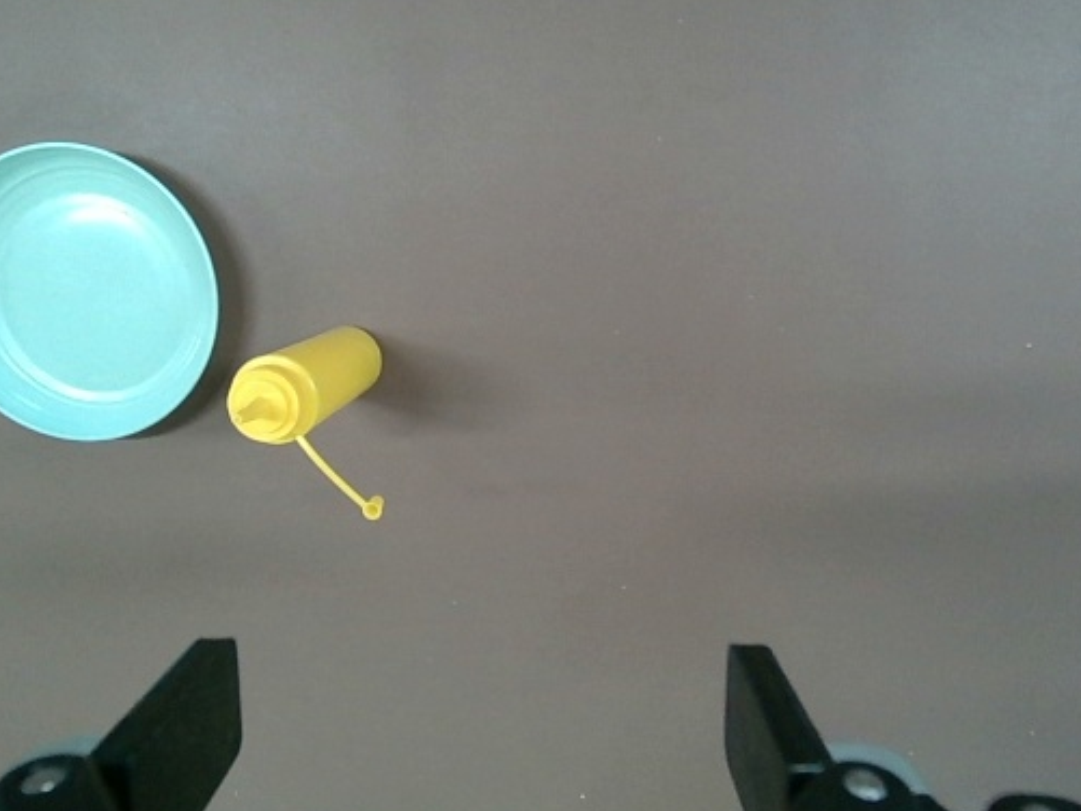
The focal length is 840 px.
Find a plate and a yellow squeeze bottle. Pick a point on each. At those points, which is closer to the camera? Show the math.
Plate: pixel (72, 268), depth ≈ 56.7 cm
Yellow squeeze bottle: pixel (288, 389), depth ≈ 42.7 cm
Comparison: 42.7 < 56.7
Closer: yellow squeeze bottle
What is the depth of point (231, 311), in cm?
57.3
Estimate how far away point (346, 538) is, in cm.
59.6
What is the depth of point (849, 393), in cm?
55.6
